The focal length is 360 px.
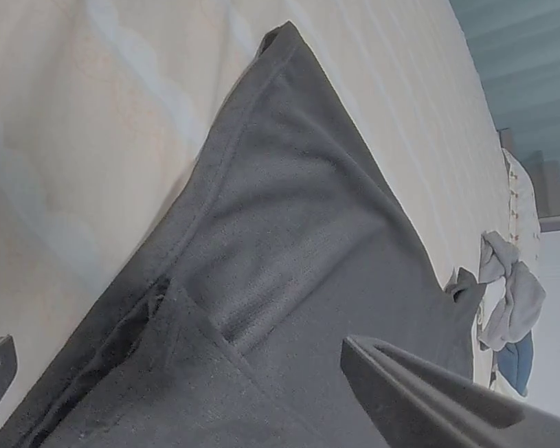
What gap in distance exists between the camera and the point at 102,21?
0.117 m

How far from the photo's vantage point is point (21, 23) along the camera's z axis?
9.0 centimetres

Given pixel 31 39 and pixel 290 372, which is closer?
pixel 31 39

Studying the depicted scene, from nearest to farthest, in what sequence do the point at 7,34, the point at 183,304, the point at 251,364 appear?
the point at 7,34, the point at 183,304, the point at 251,364

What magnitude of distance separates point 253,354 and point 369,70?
277 mm

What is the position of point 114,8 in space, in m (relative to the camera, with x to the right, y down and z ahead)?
(-0.066, -0.092, 0.122)

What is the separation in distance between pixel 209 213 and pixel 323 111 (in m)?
0.113

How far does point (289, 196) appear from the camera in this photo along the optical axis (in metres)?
0.202

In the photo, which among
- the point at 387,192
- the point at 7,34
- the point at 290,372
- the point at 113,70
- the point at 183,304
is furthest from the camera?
the point at 387,192

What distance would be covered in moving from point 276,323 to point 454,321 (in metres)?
0.393

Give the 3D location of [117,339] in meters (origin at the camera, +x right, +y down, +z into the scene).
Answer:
(-0.057, 0.044, 0.120)

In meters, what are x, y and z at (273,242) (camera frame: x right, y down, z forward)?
(-0.003, 0.010, 0.189)

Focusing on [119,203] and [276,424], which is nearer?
[119,203]

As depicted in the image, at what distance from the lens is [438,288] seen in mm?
427

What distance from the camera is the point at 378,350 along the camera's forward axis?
97 mm

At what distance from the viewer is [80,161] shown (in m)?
0.112

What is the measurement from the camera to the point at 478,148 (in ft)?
2.746

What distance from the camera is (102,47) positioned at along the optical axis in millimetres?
118

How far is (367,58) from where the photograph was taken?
32.9 cm

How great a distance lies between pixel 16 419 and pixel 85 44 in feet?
0.462

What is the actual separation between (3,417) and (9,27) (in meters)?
0.138

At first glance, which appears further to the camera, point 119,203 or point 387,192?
point 387,192

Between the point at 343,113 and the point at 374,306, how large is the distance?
14.5 centimetres
